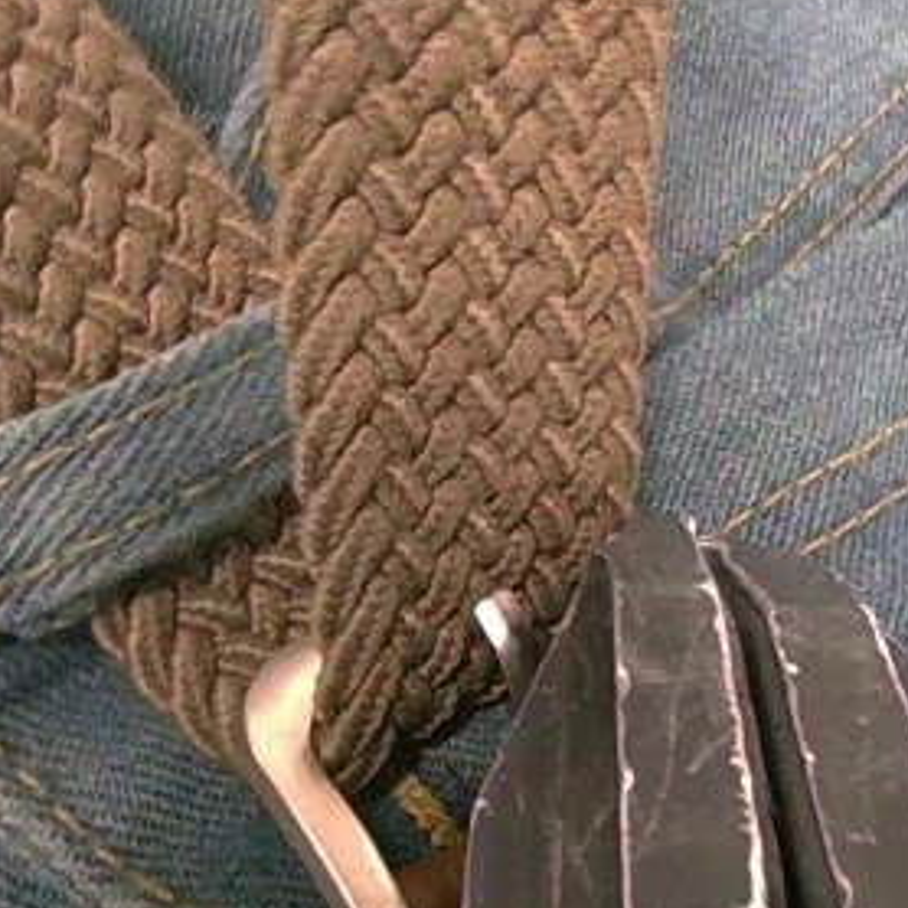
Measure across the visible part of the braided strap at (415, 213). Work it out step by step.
Real size ≈ 2.7 cm
Endpoints: (275, 213), (648, 213)
Size in pixels = 648 − 275 = 373 px
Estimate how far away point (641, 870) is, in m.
0.060
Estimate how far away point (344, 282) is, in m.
0.085
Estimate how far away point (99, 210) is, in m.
0.093
